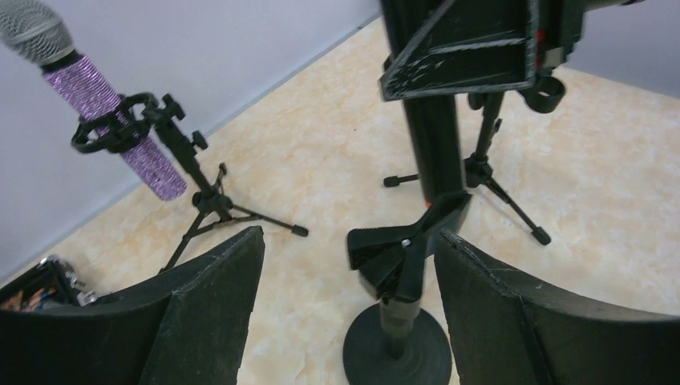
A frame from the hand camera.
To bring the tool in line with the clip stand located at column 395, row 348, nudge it right.
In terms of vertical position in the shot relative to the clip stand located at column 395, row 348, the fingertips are further up.
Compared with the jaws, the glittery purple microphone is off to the left.
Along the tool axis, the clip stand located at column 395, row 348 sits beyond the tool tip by 16 mm.
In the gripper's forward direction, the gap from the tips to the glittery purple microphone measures 208 mm.
